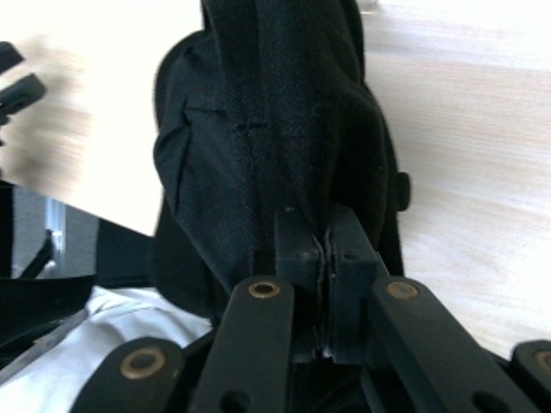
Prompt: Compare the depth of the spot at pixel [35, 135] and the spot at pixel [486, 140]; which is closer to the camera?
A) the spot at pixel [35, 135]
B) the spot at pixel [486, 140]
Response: B

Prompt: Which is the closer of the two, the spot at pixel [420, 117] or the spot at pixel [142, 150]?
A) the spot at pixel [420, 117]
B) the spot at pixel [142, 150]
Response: A

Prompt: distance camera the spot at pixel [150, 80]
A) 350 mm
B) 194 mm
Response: A

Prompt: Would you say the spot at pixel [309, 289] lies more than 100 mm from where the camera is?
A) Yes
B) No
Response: B

